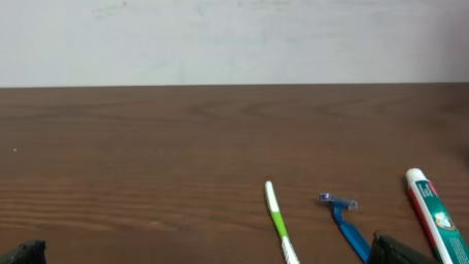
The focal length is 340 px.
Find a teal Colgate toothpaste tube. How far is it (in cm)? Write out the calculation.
Location: (456, 256)
Endpoints: (430, 240), (455, 226)
Apparent span = sqrt((455 - 430)**2 + (240 - 226)**2) = 29 px
Real span ~ 2.5 cm
Distance = focal length * real span / apparent span = 340 * 2.5 / 29 = 29.3 cm
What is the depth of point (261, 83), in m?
0.612
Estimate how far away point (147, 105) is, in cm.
55.6
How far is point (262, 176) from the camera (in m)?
0.387
